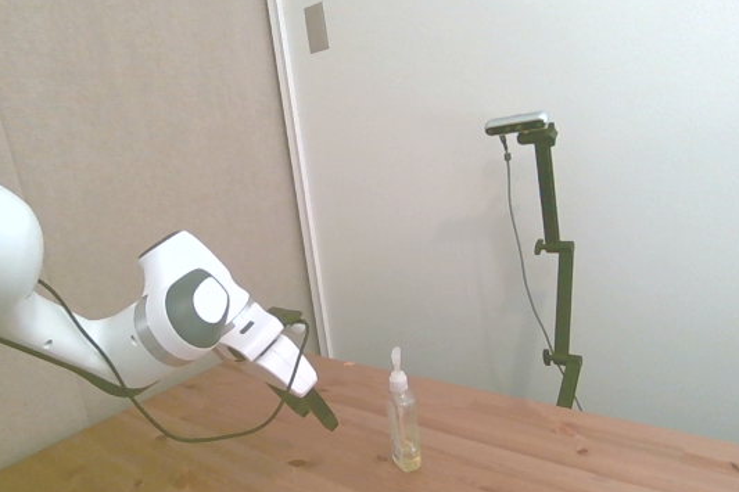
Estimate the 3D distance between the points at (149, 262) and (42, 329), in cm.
13.9
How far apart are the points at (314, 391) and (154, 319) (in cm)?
24.9
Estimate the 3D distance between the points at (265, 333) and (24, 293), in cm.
27.6
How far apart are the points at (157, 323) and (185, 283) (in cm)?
5.8
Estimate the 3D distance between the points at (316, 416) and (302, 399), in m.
0.036
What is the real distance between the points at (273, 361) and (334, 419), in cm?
15.8
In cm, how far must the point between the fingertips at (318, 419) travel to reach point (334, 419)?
4.9
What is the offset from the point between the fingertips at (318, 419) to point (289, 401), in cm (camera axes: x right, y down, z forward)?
-4.6, -2.3, 1.8
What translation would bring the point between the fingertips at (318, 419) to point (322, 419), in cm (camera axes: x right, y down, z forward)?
0.8, -1.4, -5.6
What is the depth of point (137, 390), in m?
0.669
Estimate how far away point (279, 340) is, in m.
0.698
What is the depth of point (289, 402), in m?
0.840
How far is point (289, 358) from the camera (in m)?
0.687
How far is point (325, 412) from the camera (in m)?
0.767
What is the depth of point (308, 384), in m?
0.697
